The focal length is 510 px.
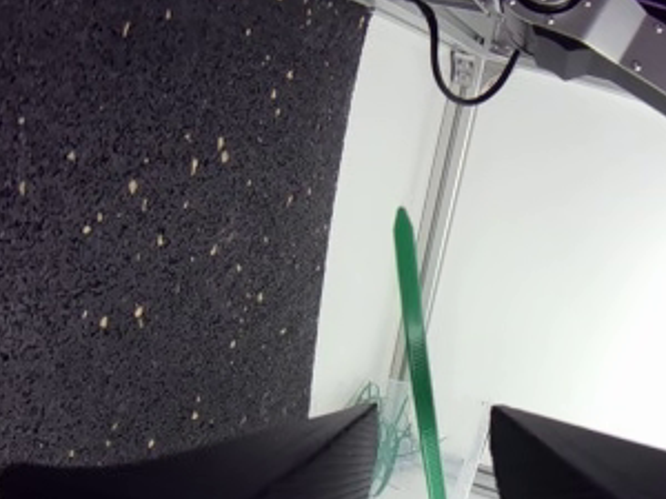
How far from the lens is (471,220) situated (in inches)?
29.14

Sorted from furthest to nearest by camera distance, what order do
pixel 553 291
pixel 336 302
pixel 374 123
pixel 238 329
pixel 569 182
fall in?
pixel 553 291
pixel 569 182
pixel 336 302
pixel 374 123
pixel 238 329

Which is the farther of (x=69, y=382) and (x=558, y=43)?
(x=558, y=43)

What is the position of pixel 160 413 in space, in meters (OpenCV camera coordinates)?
(-0.094, 0.084, 0.248)

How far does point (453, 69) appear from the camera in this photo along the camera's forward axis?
0.636 m

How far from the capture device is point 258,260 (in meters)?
0.308

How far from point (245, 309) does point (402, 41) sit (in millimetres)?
295

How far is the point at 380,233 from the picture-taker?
56.3 centimetres

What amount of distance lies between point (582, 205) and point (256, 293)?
537 millimetres

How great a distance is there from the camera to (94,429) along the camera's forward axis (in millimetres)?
200

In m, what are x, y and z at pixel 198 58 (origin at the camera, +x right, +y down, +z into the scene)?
(-0.062, -0.083, 0.206)

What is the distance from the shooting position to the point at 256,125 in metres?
0.264

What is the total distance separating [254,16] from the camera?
230mm

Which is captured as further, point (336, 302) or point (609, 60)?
point (336, 302)

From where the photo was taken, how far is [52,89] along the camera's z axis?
0.473ft

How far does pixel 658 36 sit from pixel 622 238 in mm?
483

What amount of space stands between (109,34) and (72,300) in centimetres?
9.8

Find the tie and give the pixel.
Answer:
[418, 373]
